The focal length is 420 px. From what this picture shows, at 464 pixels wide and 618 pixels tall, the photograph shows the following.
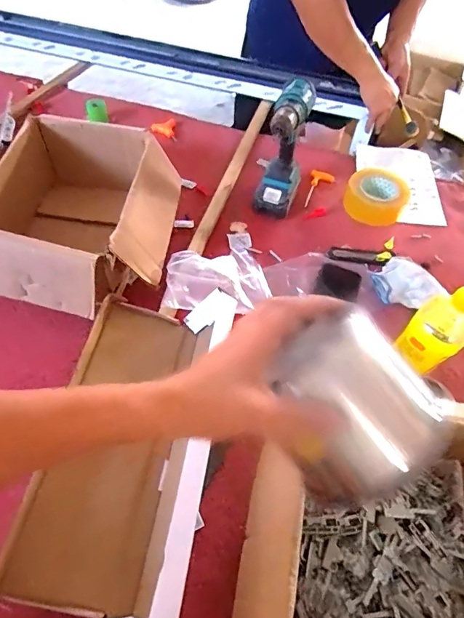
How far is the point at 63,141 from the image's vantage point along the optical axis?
835mm

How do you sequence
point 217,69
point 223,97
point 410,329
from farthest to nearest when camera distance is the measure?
point 223,97 → point 217,69 → point 410,329

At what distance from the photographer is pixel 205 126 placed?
42.33 inches

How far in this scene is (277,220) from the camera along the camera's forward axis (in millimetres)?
883

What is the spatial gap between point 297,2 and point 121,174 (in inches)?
20.05

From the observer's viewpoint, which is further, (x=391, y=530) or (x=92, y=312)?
(x=92, y=312)

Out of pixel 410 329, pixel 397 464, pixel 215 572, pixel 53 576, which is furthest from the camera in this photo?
pixel 410 329

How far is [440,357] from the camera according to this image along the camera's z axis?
0.577 metres

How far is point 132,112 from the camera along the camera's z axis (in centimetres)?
113.2

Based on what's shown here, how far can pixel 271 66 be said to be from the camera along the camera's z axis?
108.9 centimetres

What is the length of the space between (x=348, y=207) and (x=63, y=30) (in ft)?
3.303

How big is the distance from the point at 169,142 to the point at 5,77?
20.67 inches

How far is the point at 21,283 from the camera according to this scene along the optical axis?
0.648 metres

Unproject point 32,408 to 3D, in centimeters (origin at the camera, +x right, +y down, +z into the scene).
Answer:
(-13.1, 6.6, 27.6)

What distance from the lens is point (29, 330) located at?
717 mm

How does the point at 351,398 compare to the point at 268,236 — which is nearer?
the point at 351,398

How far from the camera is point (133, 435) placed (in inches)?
10.84

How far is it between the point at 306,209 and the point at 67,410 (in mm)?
744

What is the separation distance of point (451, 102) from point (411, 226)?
197.5 centimetres

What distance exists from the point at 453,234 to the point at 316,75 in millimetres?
543

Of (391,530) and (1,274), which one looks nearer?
(391,530)

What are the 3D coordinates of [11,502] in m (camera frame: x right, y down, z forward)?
(-0.292, 0.255, 0.557)

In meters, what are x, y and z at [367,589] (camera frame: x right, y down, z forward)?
(0.148, 0.305, 0.458)
